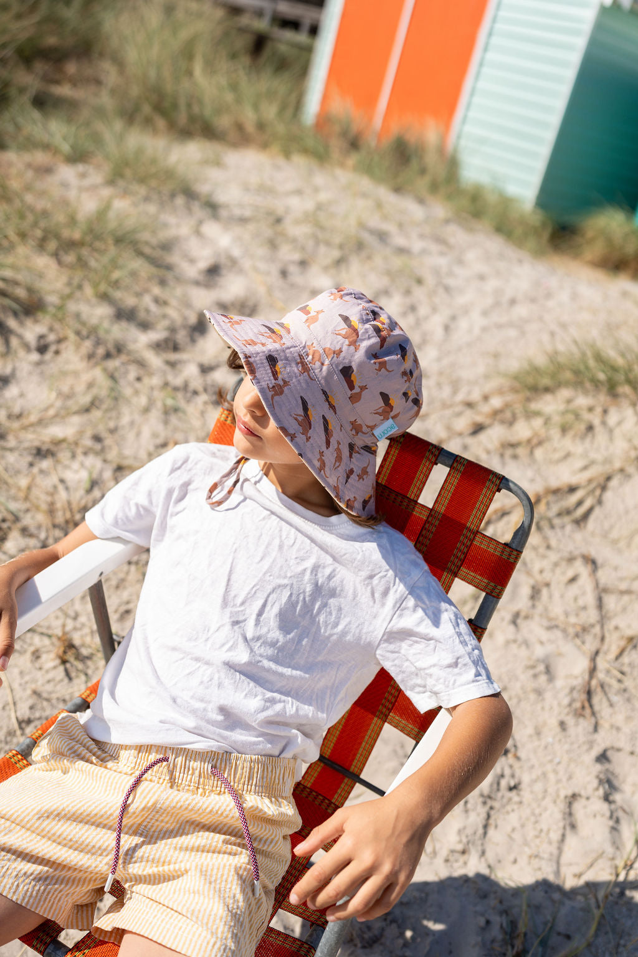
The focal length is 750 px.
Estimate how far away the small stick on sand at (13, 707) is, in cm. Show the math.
Edge pixels: (5, 673), (20, 740)
Real span: about 19.9 cm
Apparent span = sqrt((20 - 5)^2 + (740 - 673)^2) = 69 px
Depth = focal length * real span / apparent span = 750 * 19.9 / 69 = 216.3 cm
